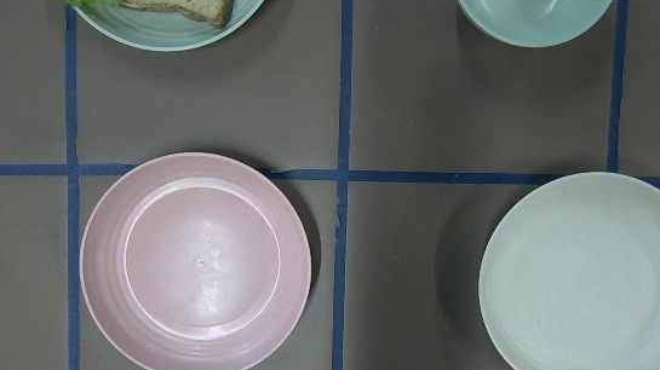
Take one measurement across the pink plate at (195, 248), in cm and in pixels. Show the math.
Real span ≈ 20.4 cm
Edges: (80, 266), (310, 266)
Apparent span = 310 − 80 = 230 px
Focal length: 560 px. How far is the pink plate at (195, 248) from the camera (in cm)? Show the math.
Depth = focal length × real span ÷ apparent span = 560 × 20.4 ÷ 230 = 49.7 cm
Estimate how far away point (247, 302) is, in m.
0.52
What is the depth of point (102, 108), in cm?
50.4
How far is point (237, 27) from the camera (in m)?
0.48
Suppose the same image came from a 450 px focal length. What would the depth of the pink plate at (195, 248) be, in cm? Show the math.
Depth = focal length × real span ÷ apparent span = 450 × 20.4 ÷ 230 = 39.9 cm
